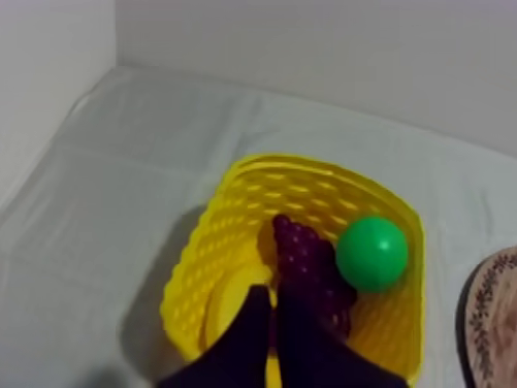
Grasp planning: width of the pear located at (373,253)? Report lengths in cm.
About 6.5 cm.
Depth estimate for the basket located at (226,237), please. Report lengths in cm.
About 38.4 cm.
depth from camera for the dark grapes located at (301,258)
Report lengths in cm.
About 37.5 cm.
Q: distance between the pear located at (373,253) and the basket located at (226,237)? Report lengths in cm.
About 14.0 cm.
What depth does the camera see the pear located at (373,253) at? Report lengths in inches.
About 13.2 in.
